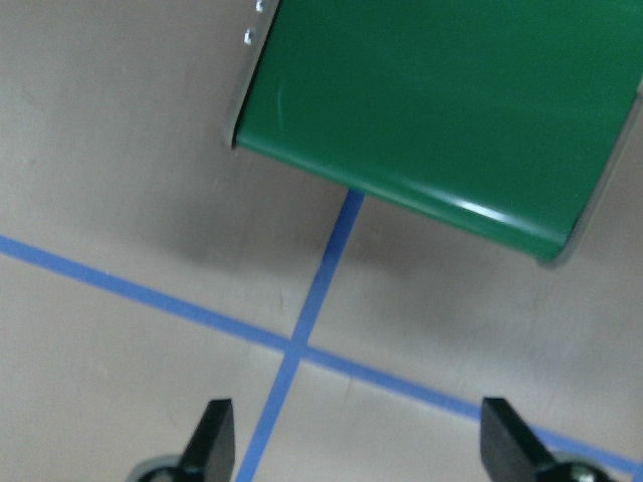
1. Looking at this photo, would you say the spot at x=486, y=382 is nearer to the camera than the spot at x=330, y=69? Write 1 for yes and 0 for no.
0
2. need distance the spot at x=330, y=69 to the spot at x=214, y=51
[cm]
9.6 centimetres
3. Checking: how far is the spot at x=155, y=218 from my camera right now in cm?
26.5 centimetres
